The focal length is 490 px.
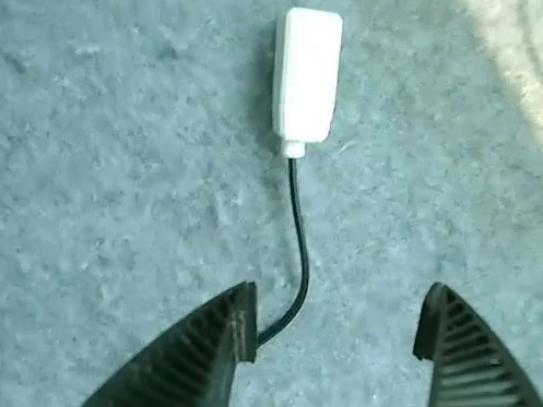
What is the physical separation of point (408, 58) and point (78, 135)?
146mm

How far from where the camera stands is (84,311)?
0.761 feet

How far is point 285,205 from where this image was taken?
22.8cm

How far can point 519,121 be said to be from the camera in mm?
230

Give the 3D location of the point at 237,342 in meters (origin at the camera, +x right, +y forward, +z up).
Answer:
(-0.008, 0.115, -0.032)

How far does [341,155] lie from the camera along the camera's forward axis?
22.5cm

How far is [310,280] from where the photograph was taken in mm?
238

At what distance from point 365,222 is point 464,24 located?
9.9cm

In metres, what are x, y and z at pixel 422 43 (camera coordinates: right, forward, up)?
(0.067, 0.217, 0.071)

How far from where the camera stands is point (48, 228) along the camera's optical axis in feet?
0.723

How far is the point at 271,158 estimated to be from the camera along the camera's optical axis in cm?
22.2

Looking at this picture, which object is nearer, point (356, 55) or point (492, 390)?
point (492, 390)

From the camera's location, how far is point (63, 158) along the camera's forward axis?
8.42 inches

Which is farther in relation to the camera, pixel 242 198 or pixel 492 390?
pixel 242 198

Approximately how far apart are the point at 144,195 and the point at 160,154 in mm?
20

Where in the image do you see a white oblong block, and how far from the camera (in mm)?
[307, 75], 197 mm

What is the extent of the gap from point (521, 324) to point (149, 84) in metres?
0.221

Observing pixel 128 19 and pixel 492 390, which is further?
pixel 128 19
